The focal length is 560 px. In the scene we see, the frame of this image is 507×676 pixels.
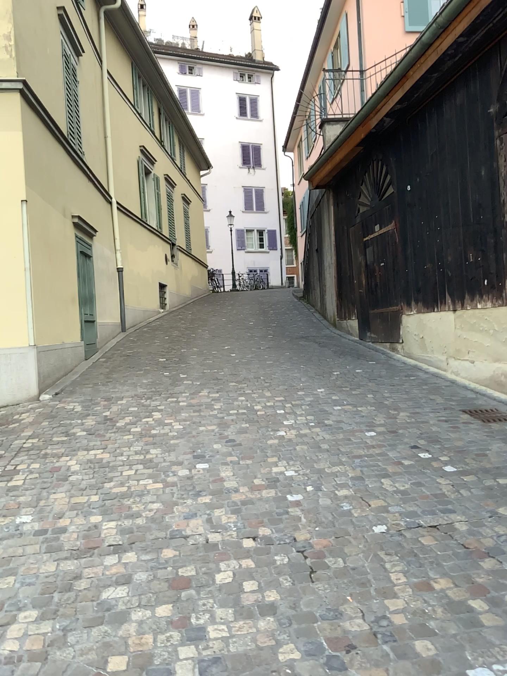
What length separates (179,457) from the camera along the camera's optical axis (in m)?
4.43

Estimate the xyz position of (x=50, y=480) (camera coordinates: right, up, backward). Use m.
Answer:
(-1.44, -1.02, -3.97)

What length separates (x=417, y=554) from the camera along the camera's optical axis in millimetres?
2840

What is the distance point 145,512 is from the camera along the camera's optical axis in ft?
11.2

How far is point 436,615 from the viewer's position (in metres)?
2.35

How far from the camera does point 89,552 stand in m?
2.97

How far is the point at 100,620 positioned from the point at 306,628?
2.85 ft

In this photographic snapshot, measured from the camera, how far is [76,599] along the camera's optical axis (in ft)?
8.34

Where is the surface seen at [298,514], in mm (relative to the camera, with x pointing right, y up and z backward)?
(260, -1062, -3346)

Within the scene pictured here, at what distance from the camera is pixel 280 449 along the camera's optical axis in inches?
180

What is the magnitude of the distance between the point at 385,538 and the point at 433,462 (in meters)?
1.25

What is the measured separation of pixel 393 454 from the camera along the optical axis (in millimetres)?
4320

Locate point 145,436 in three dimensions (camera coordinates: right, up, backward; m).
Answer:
(-0.97, -0.88, -4.98)

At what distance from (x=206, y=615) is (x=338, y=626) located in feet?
1.82

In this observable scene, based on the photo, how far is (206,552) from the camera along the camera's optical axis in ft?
9.61
